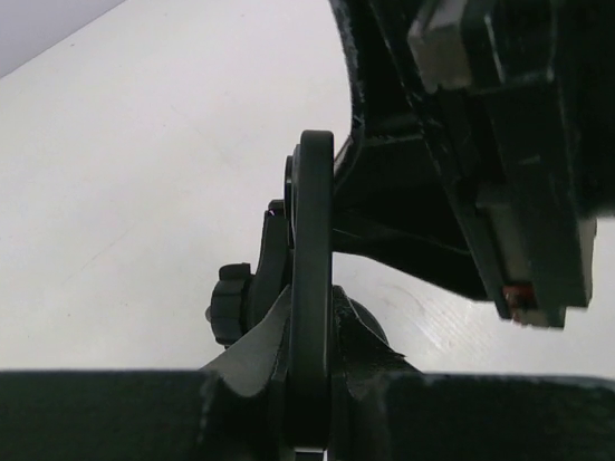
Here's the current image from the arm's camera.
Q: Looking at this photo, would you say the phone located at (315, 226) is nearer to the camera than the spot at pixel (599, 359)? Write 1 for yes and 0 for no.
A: 1
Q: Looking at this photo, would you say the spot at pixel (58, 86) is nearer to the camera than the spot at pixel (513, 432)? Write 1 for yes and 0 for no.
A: 0
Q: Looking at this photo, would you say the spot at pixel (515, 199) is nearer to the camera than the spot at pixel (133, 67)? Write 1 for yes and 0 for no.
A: 1
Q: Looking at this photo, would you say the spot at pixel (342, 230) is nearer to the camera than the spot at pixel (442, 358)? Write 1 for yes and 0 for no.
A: 1
